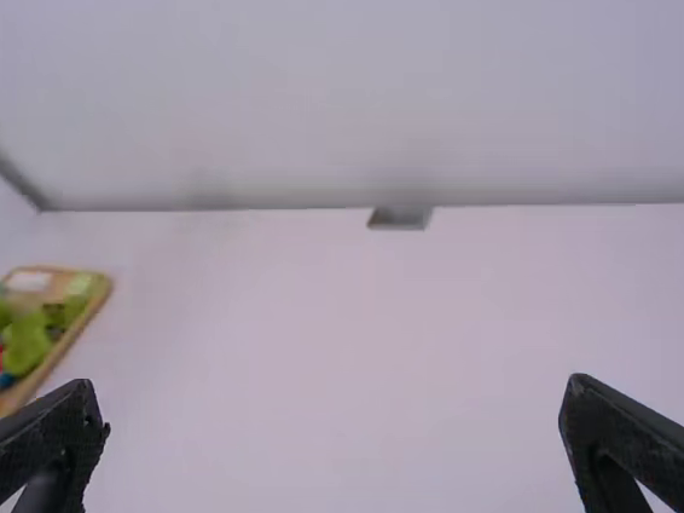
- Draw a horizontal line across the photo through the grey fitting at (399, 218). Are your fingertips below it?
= Yes
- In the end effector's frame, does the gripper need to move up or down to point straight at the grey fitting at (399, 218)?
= Down
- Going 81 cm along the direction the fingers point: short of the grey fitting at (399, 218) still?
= No
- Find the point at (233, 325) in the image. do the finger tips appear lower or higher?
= Lower
